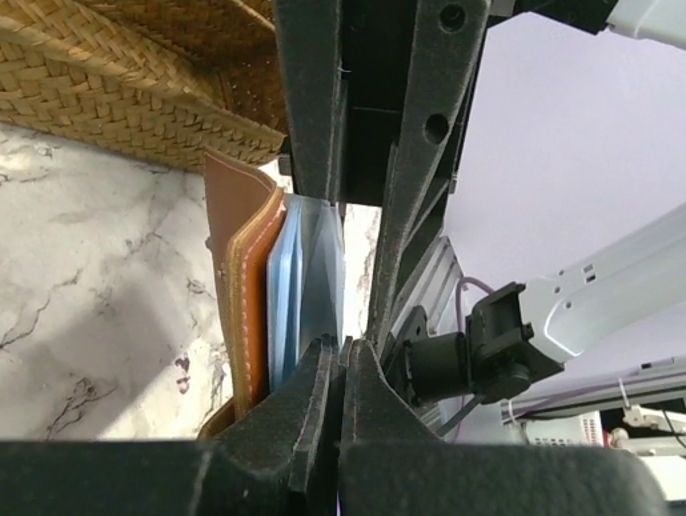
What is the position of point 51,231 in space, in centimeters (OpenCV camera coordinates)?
(-12.8, -1.2, 23.5)

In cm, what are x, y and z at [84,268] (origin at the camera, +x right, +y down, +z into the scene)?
(-11.9, 0.5, 24.4)

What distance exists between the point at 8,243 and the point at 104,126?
0.07 m

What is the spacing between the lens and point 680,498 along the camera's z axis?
2377mm

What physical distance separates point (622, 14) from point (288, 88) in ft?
0.53

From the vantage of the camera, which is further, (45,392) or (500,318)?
(500,318)

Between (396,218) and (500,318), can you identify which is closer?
(396,218)

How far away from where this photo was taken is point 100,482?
0.03 m

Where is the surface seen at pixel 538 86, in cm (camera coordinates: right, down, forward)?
(25.0, -21.9, 66.5)

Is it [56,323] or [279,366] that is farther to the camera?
[56,323]

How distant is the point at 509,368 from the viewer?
435 millimetres

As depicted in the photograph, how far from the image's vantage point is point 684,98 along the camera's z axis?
2.006 ft

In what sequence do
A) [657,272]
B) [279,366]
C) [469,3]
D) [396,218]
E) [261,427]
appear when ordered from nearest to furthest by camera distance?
[261,427] < [279,366] < [469,3] < [396,218] < [657,272]

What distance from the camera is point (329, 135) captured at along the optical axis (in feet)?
0.58

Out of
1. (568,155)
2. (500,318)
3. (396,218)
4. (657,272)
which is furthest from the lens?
(568,155)

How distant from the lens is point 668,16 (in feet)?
0.76

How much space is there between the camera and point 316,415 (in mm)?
88

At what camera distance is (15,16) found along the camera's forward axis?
24.9 centimetres

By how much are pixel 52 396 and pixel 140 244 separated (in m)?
0.09

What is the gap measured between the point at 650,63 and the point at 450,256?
1.160ft

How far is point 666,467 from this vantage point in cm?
248.5

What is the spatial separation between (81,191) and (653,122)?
2.127ft

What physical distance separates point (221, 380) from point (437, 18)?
0.22 m
